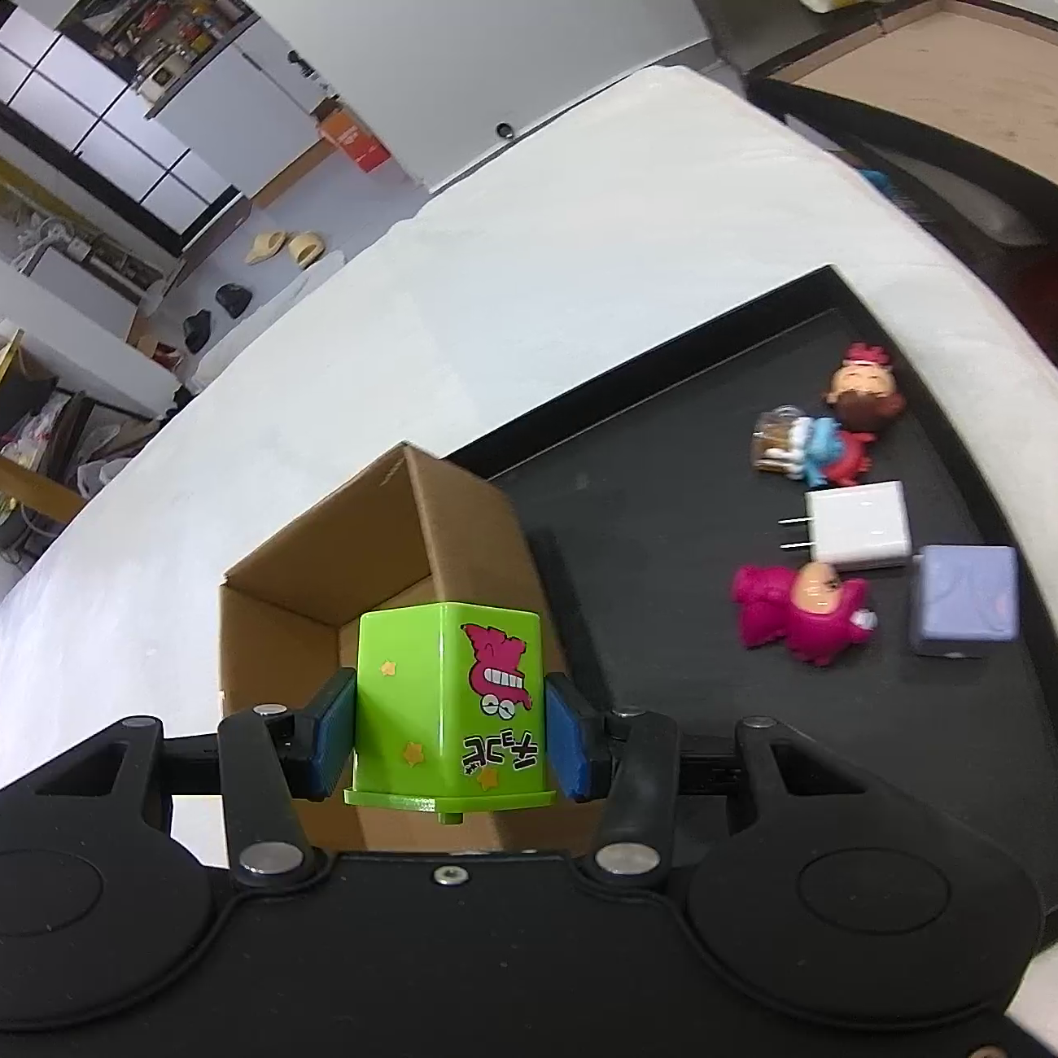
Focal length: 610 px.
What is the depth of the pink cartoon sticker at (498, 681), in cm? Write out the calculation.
Real size ≈ 1.9 cm
Edge pixels: (493, 628), (503, 719)
Size in pixels = √((503 − 493)² + (719 − 628)²) = 92 px
Depth = focal length × real size / size in pixels = 610 × 1.9 / 92 = 12.6 cm
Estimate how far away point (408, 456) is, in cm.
26.7
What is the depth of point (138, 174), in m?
2.303
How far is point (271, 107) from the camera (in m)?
1.882
